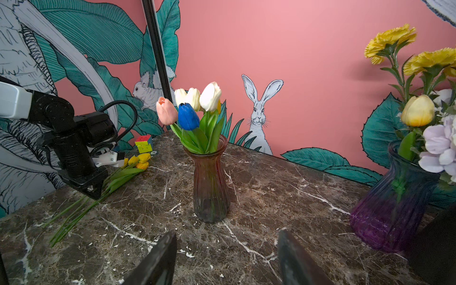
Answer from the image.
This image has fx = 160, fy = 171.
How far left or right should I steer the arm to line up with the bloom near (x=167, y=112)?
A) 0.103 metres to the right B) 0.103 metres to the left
B)

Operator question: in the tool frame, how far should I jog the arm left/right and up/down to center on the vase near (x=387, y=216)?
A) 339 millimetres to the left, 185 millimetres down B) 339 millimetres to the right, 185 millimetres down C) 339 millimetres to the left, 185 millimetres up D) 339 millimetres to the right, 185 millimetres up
B)

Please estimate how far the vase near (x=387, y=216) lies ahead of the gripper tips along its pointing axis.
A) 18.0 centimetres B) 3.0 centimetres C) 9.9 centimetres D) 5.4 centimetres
A)

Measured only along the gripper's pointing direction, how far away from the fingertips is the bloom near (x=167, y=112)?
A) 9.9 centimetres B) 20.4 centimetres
B)

